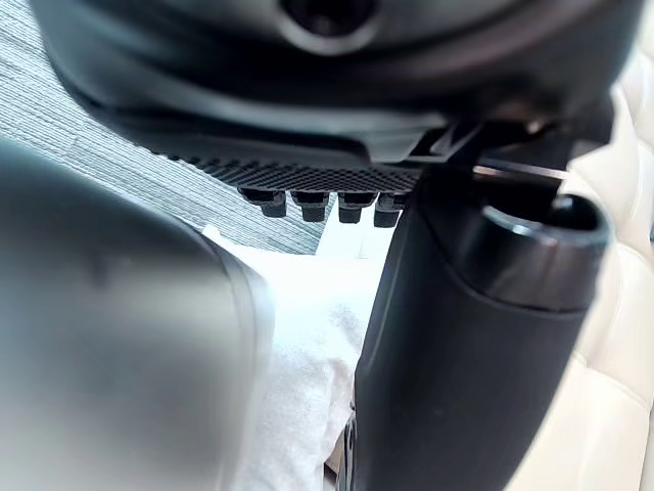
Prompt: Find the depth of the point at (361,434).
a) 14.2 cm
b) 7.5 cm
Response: b)

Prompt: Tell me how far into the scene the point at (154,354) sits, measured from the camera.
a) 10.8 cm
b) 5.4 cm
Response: a)

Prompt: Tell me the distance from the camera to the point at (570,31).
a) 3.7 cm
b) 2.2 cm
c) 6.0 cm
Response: a)

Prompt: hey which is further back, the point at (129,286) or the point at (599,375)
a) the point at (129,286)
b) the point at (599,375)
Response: b)

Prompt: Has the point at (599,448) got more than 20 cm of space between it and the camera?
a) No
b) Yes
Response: b)

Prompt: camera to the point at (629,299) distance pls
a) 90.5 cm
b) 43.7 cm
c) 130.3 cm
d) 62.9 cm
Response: b)

